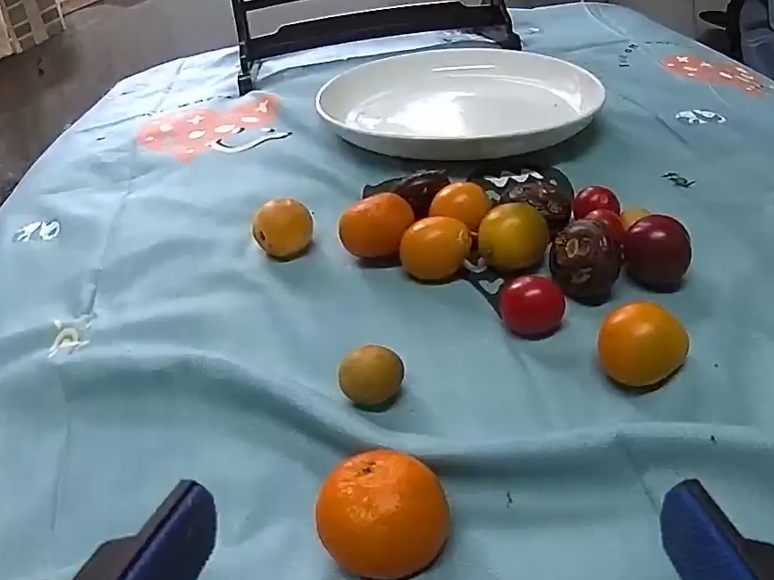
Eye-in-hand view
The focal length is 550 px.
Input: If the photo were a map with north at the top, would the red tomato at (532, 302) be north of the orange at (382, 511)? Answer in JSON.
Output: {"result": "yes"}
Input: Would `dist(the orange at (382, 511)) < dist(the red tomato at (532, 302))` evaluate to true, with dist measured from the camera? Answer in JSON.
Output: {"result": "yes"}
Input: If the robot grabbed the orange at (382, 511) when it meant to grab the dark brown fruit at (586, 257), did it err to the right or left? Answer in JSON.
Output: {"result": "left"}
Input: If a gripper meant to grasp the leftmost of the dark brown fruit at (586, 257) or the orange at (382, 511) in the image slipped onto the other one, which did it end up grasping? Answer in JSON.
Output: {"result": "the dark brown fruit"}
